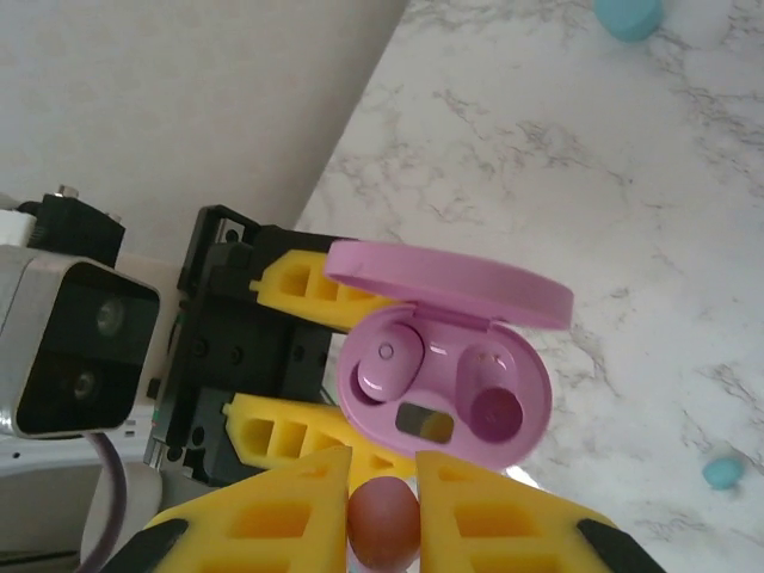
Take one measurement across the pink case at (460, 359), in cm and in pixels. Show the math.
Real size ≈ 5.4 cm
Endpoints: (347, 339), (546, 375)
Size in pixels = √((546 − 347)² + (375 − 339)²) = 202 px
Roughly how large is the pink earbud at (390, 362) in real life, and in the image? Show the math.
Real size ≈ 2.2 cm
Endpoints: (373, 399), (408, 326)
Size in pixels = √((408 − 373)² + (399 − 326)²) = 81 px
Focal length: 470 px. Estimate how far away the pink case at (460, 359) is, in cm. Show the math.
Depth = focal length × real size / size in pixels = 470 × 5.4 / 202 = 12.6 cm
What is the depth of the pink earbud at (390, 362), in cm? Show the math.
Depth = focal length × real size / size in pixels = 470 × 2.2 / 81 = 12.8 cm
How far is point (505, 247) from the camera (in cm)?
44.5
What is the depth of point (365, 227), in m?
0.598
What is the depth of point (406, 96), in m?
0.599
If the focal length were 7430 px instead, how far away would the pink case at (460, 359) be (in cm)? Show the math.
Depth = focal length × real size / size in pixels = 7430 × 5.4 / 202 = 198.6 cm
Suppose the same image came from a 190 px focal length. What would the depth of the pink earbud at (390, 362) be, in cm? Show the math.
Depth = focal length × real size / size in pixels = 190 × 2.2 / 81 = 5.2 cm
